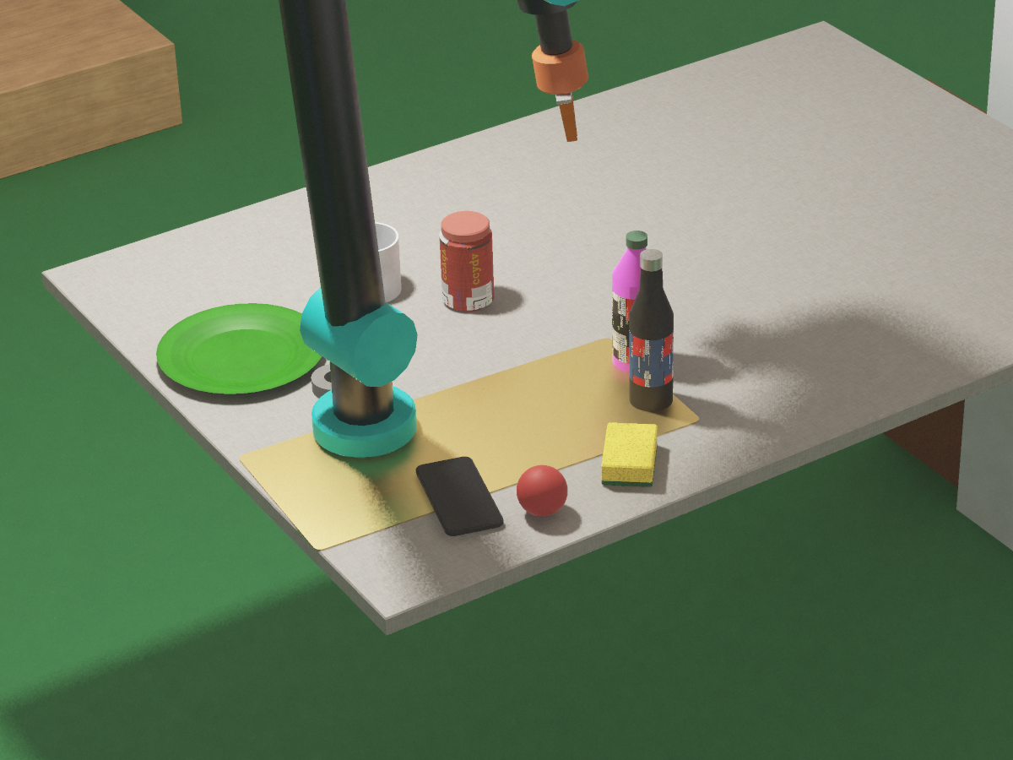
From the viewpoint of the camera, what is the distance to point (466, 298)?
13.064 ft

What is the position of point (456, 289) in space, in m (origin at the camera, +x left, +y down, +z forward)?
(0.072, -0.131, 3.977)

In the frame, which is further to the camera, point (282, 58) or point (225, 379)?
point (282, 58)

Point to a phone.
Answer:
(459, 496)

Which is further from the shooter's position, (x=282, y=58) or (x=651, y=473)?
(x=282, y=58)

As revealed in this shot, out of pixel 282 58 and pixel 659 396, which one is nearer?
pixel 659 396

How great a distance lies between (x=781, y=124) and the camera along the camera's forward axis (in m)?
4.460

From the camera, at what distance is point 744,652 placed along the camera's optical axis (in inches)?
187.18

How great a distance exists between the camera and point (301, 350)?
390.8 centimetres

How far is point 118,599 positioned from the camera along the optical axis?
16.167 feet

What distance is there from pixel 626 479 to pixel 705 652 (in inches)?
47.53

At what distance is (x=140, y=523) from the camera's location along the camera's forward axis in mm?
5118

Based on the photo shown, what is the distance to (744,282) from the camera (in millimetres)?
4050

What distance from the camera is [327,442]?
3694 millimetres

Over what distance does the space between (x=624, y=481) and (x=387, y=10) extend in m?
3.517

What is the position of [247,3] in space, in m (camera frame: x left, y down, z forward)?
(0.657, -0.955, 6.995)

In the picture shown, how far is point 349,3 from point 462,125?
0.734m

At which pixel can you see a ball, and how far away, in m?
(542, 491), 3.530 m

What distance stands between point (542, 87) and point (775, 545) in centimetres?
153.6
